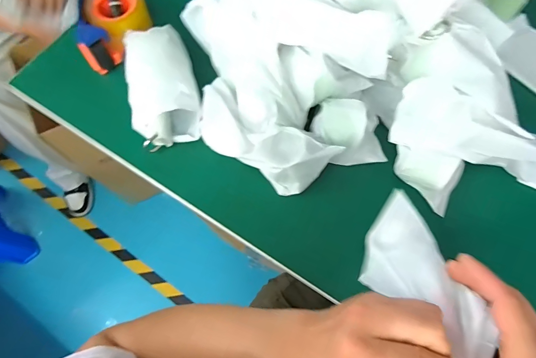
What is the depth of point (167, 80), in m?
0.454
